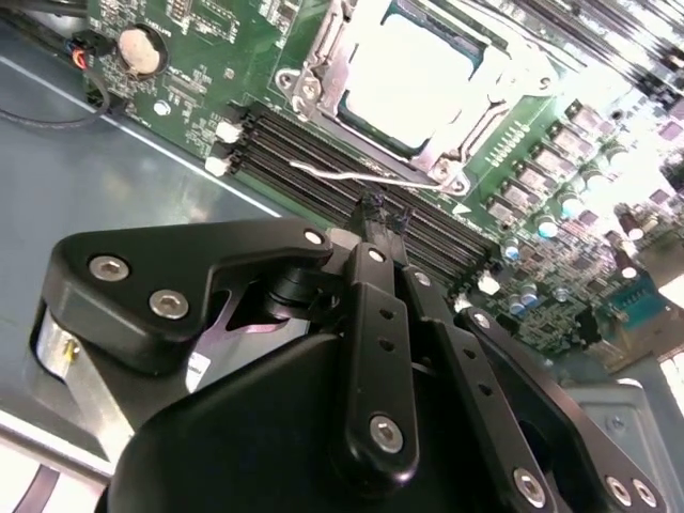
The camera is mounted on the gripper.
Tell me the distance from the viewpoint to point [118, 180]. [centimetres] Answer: 19.6 centimetres
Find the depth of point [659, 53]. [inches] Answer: 5.9 inches
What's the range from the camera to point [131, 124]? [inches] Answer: 8.8 inches
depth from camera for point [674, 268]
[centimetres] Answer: 17.8 centimetres
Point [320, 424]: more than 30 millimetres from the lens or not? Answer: yep
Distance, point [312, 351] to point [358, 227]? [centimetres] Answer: 7.3 centimetres
